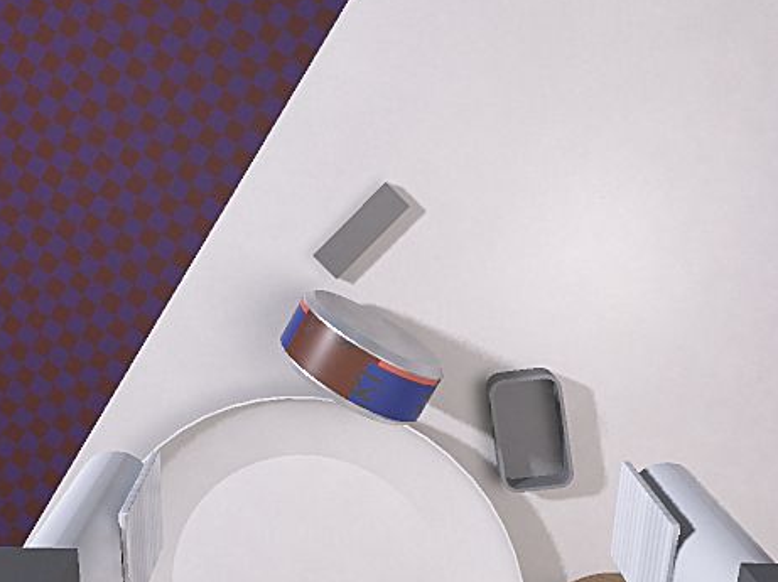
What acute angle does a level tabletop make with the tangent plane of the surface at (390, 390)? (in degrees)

25

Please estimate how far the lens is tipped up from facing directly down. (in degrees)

8

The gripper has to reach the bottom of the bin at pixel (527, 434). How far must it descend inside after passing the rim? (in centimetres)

1.4

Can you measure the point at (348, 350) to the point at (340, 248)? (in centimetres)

8.8

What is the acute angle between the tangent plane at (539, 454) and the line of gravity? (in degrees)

90

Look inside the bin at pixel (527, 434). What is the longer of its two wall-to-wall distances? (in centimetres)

6.2

